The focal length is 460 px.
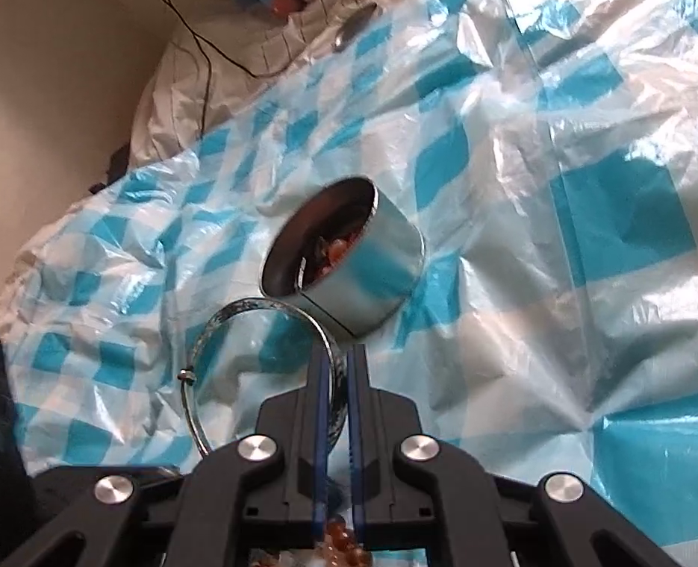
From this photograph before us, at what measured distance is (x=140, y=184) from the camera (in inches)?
26.99

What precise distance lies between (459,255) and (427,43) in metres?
0.315

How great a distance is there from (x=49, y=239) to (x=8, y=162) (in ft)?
1.348

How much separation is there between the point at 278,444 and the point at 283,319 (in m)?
0.247

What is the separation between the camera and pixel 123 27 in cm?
107.2

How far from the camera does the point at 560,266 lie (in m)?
0.182

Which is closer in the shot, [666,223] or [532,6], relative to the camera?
[666,223]

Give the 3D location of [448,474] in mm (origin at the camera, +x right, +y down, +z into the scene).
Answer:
(17, 33, 74)

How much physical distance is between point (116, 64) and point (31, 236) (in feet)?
1.813

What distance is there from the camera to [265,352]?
31.7 cm

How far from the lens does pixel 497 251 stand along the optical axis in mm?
209

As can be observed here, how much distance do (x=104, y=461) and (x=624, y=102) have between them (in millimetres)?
543

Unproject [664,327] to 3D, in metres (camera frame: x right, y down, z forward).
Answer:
(0.115, 0.019, 0.140)

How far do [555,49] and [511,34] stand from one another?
0.196 feet

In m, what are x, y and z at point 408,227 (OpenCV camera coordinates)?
(0.037, -0.035, 0.284)

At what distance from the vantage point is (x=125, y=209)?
2.141 feet

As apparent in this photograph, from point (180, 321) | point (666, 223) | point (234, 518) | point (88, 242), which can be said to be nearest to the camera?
point (234, 518)

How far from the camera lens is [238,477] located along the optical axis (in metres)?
0.074

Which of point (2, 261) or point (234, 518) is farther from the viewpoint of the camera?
point (2, 261)

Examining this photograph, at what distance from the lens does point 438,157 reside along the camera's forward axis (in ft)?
1.018

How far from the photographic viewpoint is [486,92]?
0.998 ft

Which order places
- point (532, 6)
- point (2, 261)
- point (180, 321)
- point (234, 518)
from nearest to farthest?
point (234, 518) → point (532, 6) → point (180, 321) → point (2, 261)

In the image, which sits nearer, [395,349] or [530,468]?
[530,468]
